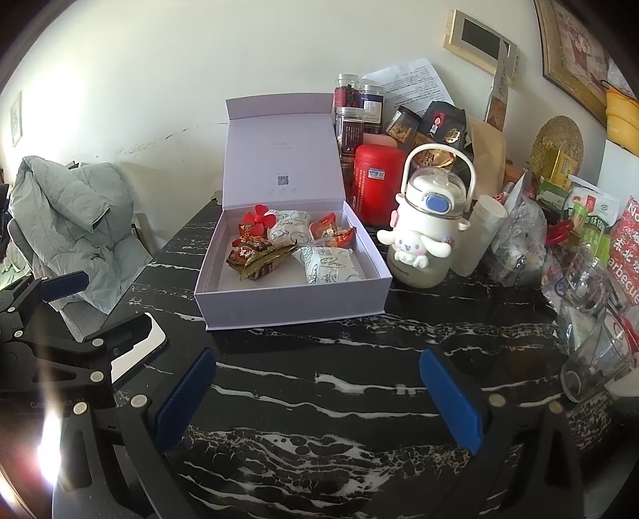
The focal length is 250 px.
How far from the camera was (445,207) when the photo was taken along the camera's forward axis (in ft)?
0.80

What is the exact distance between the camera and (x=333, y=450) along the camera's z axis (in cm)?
17.8

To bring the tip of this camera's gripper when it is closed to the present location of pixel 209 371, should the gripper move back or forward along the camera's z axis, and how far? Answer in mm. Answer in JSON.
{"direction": "back", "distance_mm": 29}

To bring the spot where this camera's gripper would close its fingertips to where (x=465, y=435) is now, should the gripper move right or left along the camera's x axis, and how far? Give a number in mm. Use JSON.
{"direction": "right", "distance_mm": 51}

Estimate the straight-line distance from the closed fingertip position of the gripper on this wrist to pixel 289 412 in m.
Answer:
0.12

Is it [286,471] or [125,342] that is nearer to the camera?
[125,342]

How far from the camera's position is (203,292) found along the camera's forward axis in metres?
0.27

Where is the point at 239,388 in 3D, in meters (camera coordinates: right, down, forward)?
(-0.079, 0.114, 0.222)

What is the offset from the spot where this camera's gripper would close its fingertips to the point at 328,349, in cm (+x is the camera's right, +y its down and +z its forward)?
(1.2, 4.4, 13.5)

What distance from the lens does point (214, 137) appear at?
0.59 metres

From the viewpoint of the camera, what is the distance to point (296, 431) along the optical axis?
0.19 metres

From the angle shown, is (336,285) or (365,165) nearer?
(336,285)

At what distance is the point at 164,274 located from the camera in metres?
0.36

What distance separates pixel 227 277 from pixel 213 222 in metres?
0.21

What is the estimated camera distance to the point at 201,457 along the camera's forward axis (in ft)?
0.53

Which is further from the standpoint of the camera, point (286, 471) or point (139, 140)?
point (139, 140)

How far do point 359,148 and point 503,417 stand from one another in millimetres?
468

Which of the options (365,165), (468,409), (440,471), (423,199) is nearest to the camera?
(468,409)

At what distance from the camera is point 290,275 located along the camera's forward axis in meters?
0.36

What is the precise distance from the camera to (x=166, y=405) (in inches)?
2.51

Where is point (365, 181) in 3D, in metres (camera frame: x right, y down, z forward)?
(0.089, -0.178, 0.428)

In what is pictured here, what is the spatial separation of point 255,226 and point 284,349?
0.722 feet

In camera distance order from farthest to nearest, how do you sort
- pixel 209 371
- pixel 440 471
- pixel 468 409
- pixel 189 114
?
pixel 189 114, pixel 440 471, pixel 209 371, pixel 468 409

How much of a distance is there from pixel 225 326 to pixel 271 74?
618 millimetres

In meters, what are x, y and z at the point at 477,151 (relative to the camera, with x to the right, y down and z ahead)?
(0.319, -0.250, 0.366)

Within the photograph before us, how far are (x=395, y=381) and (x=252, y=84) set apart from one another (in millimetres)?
721

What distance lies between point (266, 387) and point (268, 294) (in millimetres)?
97
